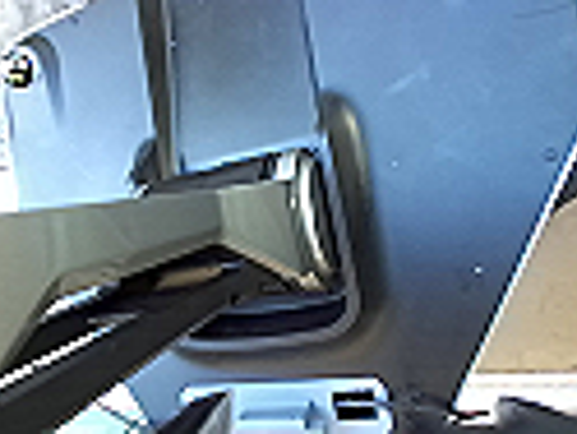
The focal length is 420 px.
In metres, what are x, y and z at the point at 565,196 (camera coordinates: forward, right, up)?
(0.361, 0.248, 0.019)

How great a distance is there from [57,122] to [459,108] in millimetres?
476

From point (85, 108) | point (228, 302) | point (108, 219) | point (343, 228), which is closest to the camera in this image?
point (108, 219)

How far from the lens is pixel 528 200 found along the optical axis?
13.46 inches

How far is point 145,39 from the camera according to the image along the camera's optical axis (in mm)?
511

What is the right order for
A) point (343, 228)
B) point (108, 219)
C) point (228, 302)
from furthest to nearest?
1. point (343, 228)
2. point (228, 302)
3. point (108, 219)

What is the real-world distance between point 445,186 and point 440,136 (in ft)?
0.151

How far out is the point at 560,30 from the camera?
1.088ft

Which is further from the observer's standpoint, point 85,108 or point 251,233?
point 85,108

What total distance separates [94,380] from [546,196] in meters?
0.348

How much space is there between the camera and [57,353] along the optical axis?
0.198 meters

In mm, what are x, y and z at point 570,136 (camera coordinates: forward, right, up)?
(331, 231, 66)

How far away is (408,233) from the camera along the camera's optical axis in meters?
0.369

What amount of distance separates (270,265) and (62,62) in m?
0.431

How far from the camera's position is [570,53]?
12.98 inches

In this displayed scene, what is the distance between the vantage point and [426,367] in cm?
36.3

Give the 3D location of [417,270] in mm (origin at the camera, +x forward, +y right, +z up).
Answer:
(365, 115, -47)

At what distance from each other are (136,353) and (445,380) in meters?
0.282

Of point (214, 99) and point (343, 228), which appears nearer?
point (343, 228)

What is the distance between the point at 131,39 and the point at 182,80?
7.8 centimetres

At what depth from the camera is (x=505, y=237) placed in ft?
1.138

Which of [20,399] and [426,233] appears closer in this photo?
[20,399]

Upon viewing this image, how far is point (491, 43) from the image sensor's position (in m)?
0.353
